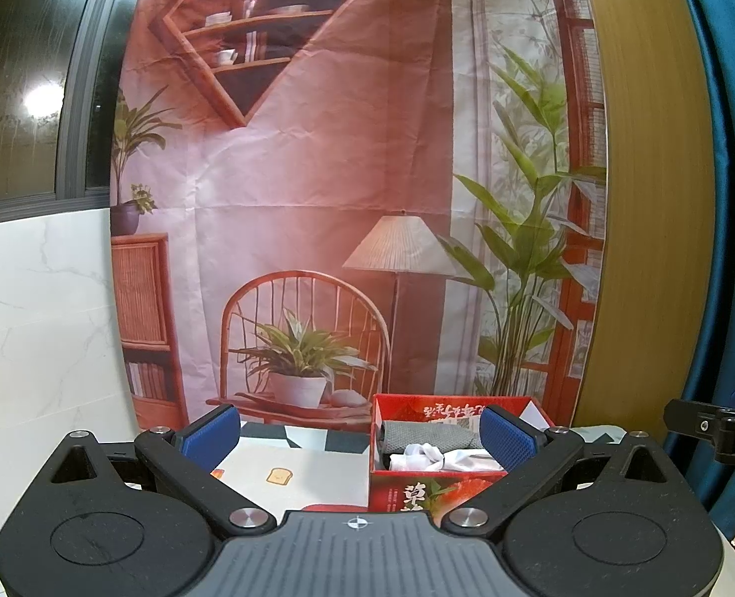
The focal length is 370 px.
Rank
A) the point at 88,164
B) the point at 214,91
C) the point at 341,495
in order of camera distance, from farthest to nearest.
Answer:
1. the point at 88,164
2. the point at 214,91
3. the point at 341,495

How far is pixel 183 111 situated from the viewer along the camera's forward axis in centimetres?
70.2

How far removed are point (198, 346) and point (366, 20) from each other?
0.847 meters

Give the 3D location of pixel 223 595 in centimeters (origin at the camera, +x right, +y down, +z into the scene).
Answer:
(-2.0, 4.2, 3.7)

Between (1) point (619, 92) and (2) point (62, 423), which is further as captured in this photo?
(2) point (62, 423)

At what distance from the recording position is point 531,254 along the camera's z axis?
74.7cm

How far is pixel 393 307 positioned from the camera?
0.792 metres

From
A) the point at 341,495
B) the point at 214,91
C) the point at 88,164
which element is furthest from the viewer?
the point at 88,164

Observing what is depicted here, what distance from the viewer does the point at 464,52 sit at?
65.7 cm

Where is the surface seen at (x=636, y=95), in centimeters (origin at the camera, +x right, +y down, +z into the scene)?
(63.6, -49.1, 61.0)

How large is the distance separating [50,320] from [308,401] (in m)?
0.755

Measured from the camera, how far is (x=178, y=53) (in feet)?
2.186

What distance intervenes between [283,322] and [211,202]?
0.316 metres

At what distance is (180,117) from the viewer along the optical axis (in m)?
0.705

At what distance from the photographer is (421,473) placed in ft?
1.380

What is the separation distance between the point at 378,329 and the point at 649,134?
2.640 feet

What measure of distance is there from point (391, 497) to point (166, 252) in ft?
2.339

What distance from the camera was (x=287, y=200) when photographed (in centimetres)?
74.7

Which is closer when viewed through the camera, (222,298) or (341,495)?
(341,495)

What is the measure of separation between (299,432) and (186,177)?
24.04 inches

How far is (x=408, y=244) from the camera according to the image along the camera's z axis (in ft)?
2.490

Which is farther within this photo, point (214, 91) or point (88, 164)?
point (88, 164)

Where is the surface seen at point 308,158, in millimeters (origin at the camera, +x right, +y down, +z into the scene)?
(-119, -290, 724)
